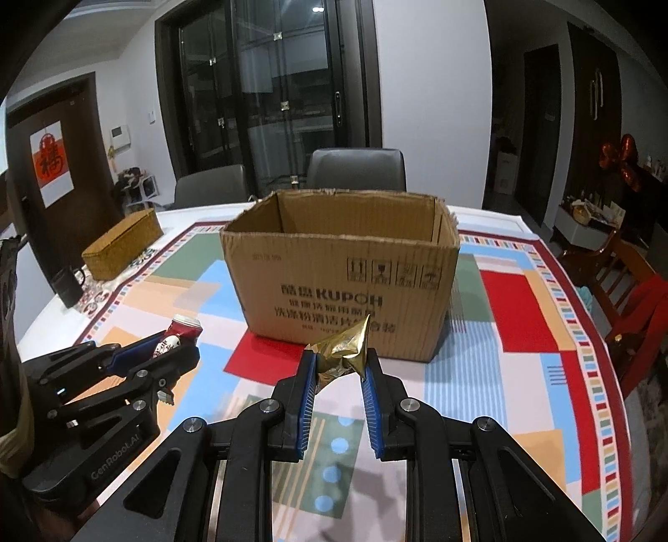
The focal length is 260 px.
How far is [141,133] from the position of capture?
135.0cm

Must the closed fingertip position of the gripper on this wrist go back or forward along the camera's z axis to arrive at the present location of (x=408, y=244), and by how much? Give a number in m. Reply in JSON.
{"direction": "forward", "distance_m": 0.064}

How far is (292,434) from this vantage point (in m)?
0.065

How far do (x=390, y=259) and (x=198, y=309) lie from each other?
0.329 m

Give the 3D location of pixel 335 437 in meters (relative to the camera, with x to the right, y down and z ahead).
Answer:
(-0.002, 0.147, 0.221)

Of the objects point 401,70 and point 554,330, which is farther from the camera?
point 401,70

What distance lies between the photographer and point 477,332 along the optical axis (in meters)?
0.304

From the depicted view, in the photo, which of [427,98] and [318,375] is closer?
[318,375]

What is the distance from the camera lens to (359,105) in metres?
1.159

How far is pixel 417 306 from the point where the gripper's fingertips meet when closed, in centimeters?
12.2

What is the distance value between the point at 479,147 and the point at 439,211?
46.65 inches

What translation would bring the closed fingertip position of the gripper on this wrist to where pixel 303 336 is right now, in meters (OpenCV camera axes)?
(-0.041, 0.021, 0.168)

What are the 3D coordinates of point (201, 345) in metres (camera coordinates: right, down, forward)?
(-0.191, 0.082, 0.320)

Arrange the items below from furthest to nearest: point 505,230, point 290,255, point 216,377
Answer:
point 505,230 → point 216,377 → point 290,255

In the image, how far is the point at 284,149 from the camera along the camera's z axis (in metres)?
1.460

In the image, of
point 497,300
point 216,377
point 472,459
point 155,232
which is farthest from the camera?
point 155,232

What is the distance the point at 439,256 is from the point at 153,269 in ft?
2.013

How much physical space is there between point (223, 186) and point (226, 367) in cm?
79.7

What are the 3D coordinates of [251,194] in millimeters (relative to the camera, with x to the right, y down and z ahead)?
(-624, -669, 1707)

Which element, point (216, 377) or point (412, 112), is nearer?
point (216, 377)

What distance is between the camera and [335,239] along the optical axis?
0.207 meters

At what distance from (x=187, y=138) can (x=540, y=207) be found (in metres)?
3.433

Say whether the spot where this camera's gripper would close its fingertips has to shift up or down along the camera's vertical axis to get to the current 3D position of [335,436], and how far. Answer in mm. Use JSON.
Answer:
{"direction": "down", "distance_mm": 109}

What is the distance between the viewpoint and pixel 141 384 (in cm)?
9.3

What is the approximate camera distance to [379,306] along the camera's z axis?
238 mm

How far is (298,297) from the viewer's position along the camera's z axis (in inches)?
10.18

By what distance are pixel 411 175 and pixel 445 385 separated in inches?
50.25
